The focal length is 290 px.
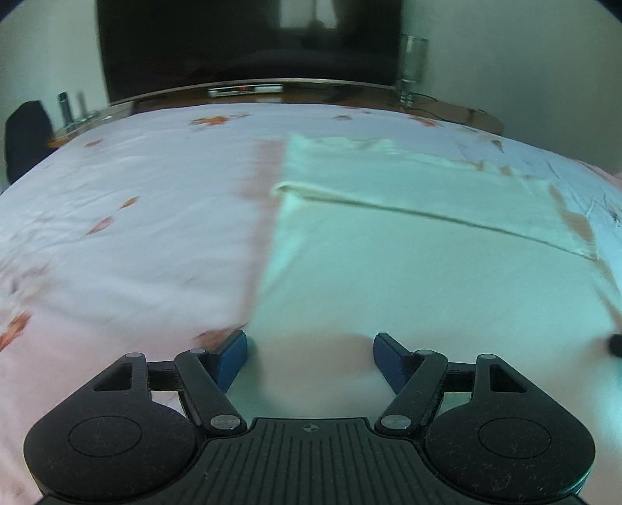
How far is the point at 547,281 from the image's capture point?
0.192m

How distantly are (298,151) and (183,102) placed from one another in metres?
0.929

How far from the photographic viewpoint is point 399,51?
731 millimetres

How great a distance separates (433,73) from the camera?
94.2cm

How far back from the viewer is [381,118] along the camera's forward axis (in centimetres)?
47.2

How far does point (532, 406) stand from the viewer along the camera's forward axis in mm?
54

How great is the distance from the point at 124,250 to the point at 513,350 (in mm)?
299

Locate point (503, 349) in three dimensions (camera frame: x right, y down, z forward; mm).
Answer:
(121, 51, 151)

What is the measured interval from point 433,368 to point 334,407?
6.2 centimetres

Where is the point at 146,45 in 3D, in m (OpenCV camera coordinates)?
(-0.641, -0.864, 0.730)

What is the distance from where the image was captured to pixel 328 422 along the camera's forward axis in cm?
6.2

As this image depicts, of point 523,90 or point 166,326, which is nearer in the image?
point 166,326

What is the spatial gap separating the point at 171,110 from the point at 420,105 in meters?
0.859

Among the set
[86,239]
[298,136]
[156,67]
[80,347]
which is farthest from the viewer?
[156,67]

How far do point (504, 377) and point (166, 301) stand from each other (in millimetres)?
189

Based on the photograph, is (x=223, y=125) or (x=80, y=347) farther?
(x=223, y=125)

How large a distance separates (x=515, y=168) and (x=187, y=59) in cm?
109.1

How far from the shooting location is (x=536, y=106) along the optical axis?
0.900 m

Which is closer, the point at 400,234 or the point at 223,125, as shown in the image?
the point at 400,234

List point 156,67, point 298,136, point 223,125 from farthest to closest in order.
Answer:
point 156,67
point 223,125
point 298,136

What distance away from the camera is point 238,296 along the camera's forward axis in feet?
0.594

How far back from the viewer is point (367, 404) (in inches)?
5.17

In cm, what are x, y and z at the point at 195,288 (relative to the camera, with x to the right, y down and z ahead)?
(-7.8, 1.3, 18.4)
